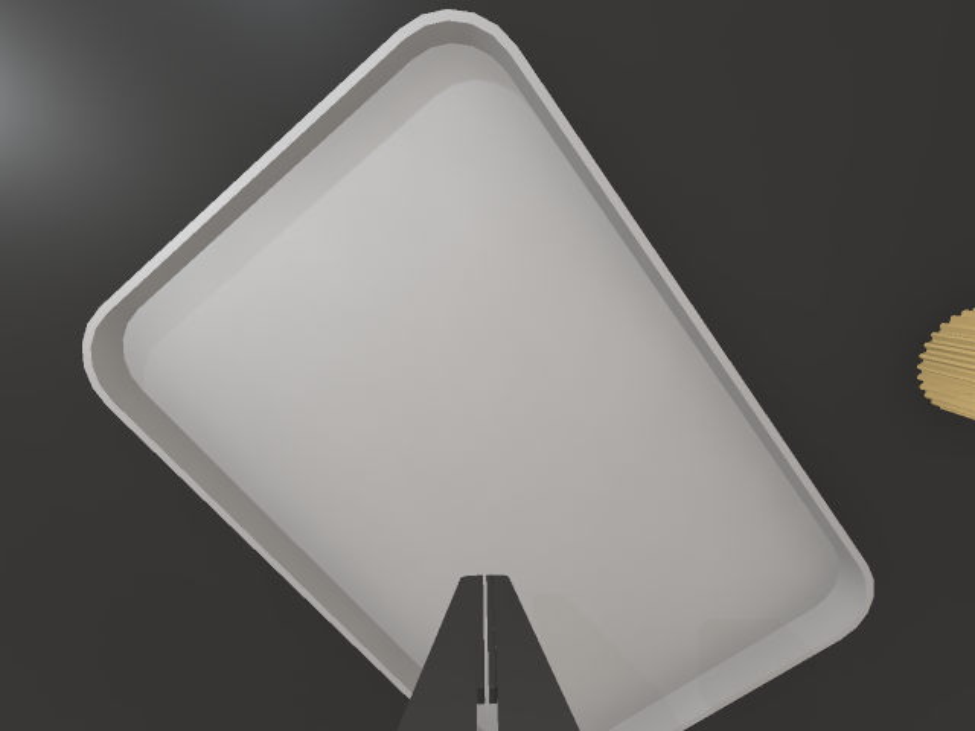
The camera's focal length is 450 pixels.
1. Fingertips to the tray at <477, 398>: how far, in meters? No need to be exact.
0.07 meters away.
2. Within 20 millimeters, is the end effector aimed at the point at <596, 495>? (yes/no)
no
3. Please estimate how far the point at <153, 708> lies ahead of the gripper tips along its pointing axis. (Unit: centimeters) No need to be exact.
Around 5 centimeters forward.
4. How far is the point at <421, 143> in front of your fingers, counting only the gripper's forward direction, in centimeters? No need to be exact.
The point at <421, 143>: 5 centimeters.
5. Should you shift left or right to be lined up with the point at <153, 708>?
left
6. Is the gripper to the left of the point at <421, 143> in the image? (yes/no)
no
